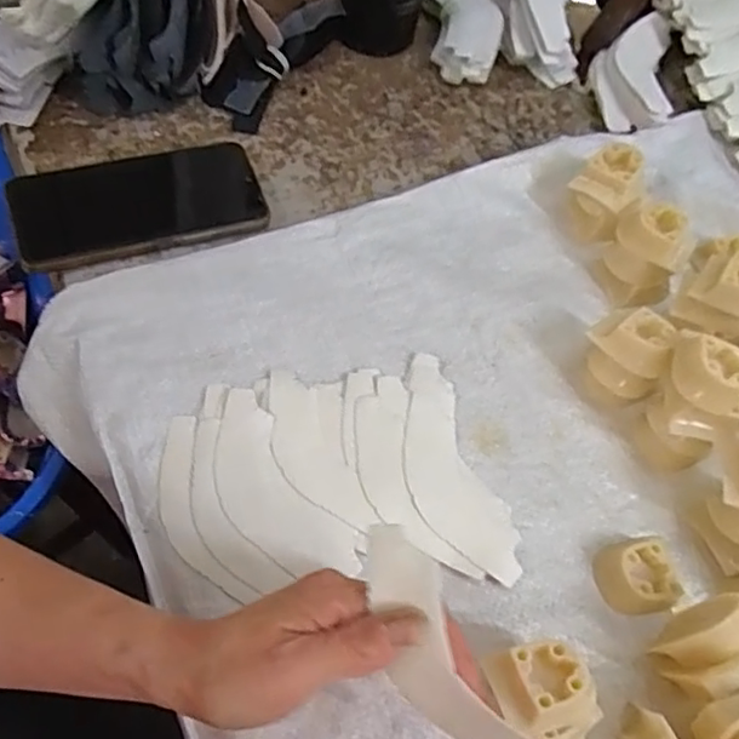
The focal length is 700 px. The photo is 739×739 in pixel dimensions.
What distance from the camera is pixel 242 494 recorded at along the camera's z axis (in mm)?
372

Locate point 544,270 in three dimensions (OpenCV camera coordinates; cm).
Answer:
(11.5, -6.5, 49.6)

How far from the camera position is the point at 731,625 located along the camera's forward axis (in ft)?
1.115

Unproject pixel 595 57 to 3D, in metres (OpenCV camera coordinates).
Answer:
(0.177, -0.248, 0.607)

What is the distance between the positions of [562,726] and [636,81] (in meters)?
0.491

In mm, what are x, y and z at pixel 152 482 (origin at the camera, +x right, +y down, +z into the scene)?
(-120, 63, 369)

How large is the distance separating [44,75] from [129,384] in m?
0.256

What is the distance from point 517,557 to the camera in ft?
1.252

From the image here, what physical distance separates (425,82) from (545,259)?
18.7 cm

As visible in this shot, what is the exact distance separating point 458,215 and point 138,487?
0.934 feet

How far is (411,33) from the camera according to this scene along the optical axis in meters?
0.582

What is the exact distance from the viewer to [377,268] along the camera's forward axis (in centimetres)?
47.2

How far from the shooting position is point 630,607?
0.378 metres

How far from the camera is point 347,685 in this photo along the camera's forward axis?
336mm

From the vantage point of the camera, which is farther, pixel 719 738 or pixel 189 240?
pixel 189 240

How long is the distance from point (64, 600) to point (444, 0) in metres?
0.548

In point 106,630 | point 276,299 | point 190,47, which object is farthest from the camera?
point 190,47

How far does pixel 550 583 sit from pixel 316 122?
1.192 ft

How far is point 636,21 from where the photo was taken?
616 millimetres

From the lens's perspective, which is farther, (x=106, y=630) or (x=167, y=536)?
(x=167, y=536)

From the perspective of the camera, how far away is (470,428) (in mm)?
424

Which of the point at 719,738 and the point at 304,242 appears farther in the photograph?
the point at 304,242

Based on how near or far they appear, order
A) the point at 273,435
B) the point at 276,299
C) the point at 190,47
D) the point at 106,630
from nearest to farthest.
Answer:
the point at 106,630 < the point at 273,435 < the point at 276,299 < the point at 190,47
